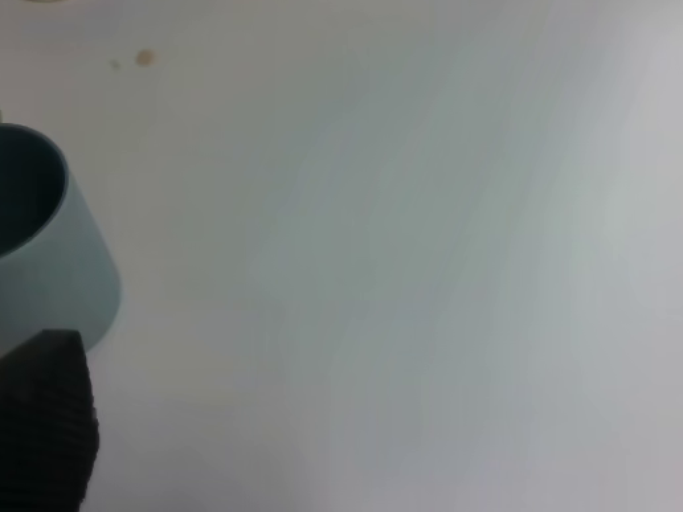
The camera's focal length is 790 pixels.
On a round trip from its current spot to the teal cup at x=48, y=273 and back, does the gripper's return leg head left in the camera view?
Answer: No.
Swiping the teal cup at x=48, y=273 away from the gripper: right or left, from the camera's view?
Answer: Left.
